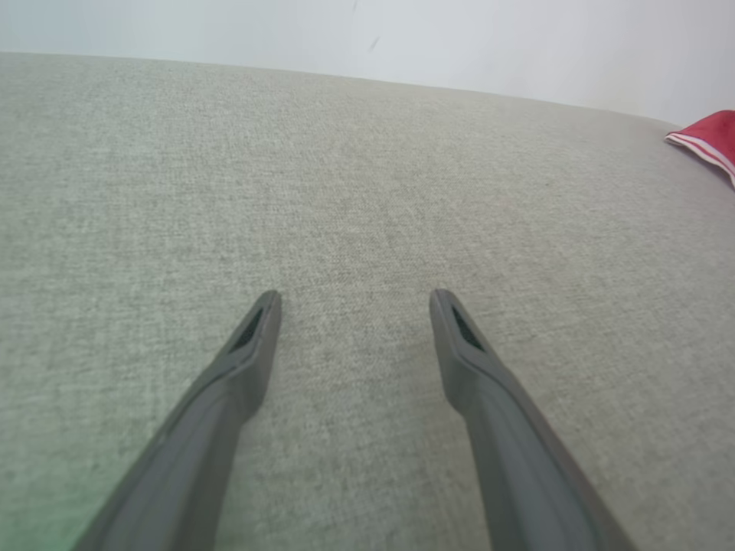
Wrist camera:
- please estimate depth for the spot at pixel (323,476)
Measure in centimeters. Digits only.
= 7.4
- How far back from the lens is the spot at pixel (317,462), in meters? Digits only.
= 0.076
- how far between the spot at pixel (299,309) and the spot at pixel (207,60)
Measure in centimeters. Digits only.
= 42.0
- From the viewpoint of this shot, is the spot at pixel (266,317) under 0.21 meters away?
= Yes.
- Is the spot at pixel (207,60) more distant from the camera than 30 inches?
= No.
